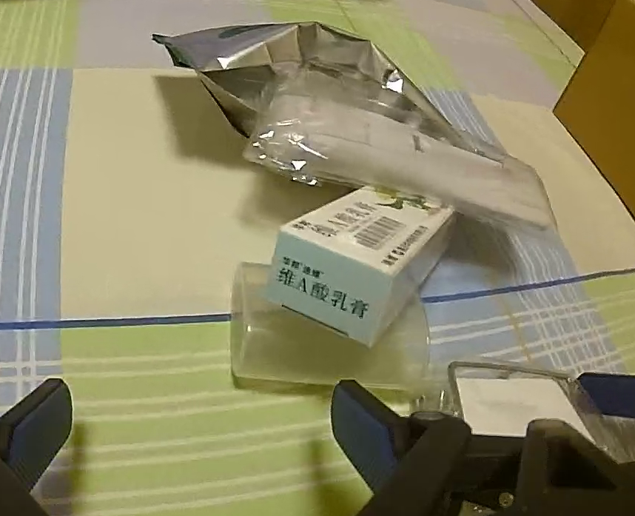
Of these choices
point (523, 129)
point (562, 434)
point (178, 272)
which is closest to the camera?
point (562, 434)

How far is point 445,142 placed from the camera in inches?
10.31

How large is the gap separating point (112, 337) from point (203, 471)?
62 mm

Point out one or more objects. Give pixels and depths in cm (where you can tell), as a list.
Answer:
- silver foil pouch [290,61]: 24.1 cm
- clear flat packet [320,354]
- white printed box [364,258]: 16.1 cm

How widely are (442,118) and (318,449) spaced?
0.18 m

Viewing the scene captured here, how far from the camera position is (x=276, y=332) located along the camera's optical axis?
197mm

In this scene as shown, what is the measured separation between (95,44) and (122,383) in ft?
0.74

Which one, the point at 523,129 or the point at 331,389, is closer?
the point at 331,389

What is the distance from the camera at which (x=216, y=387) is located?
7.86 inches

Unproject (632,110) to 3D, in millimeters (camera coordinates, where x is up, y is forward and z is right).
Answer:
(110, 371, 251)

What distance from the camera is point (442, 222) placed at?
0.727 feet

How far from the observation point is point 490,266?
29.2 cm

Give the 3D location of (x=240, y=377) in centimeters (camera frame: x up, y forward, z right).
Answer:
(-4.5, 20.6, -2.9)

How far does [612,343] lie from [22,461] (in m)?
0.31

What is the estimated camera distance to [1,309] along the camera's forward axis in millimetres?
186

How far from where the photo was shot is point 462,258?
11.37 inches

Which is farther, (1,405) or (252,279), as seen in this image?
(252,279)

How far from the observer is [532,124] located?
1.368ft
